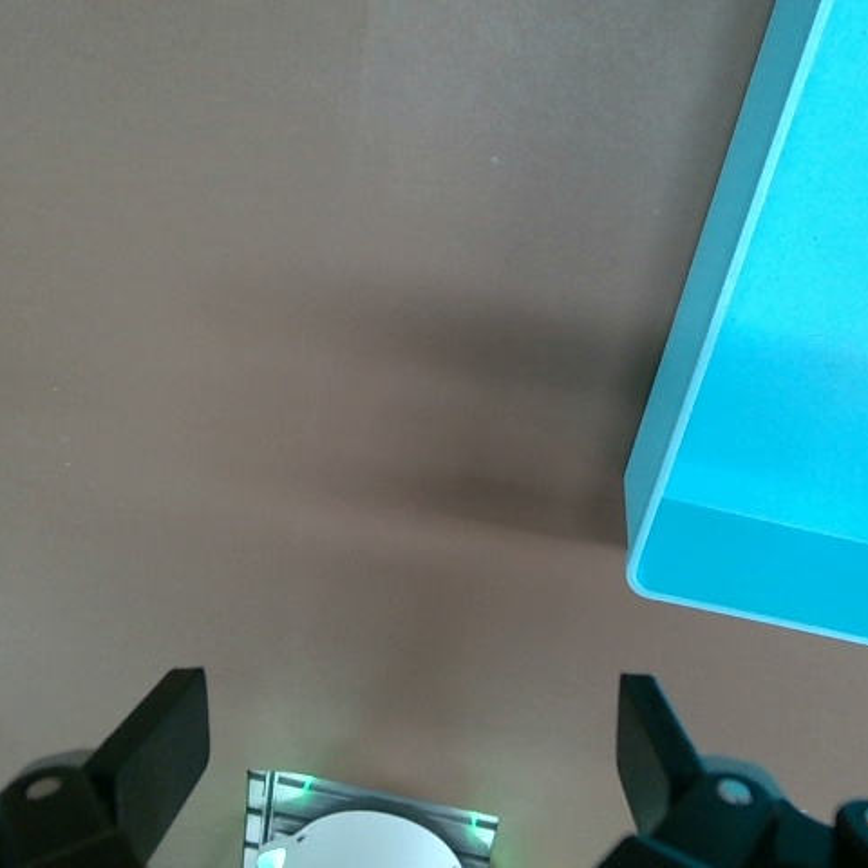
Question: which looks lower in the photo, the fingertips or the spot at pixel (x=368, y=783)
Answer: the spot at pixel (x=368, y=783)

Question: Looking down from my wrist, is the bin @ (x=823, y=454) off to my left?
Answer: no

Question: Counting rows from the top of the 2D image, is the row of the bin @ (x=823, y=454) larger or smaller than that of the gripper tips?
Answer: smaller

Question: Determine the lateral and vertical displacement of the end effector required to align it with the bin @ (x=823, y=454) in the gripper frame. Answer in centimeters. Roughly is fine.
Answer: right: 22 / up: 2

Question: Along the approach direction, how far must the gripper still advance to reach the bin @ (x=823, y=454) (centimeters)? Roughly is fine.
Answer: 24

